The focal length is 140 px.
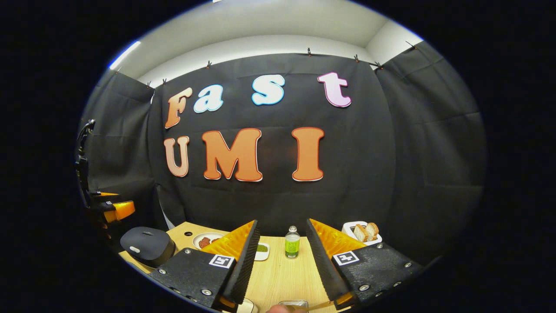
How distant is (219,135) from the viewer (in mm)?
736

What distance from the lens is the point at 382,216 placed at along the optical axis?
2.169ft

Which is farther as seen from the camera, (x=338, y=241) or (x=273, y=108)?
(x=273, y=108)

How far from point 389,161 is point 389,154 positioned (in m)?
0.049

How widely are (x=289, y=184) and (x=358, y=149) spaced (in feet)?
1.448

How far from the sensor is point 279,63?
716 millimetres

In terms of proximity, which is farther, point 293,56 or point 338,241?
point 293,56

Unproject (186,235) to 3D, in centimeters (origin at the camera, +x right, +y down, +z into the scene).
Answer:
(-56.6, 53.1, 59.9)

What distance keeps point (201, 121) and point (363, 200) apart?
1118mm

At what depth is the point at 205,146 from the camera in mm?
745

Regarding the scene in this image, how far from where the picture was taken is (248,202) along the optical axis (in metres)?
0.740

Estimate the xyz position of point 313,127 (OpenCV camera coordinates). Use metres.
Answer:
(0.183, -0.191, 0.705)

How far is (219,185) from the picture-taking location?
2.459 feet

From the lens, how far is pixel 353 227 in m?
0.476

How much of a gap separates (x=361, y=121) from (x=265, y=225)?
0.887 meters

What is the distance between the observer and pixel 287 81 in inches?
28.06

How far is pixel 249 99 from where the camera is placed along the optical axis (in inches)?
28.51

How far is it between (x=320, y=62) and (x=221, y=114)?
76.6 cm

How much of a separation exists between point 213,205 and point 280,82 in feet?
3.087

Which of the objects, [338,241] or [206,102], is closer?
[338,241]

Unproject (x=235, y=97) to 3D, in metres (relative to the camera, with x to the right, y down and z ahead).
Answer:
(-0.255, -0.417, 0.728)
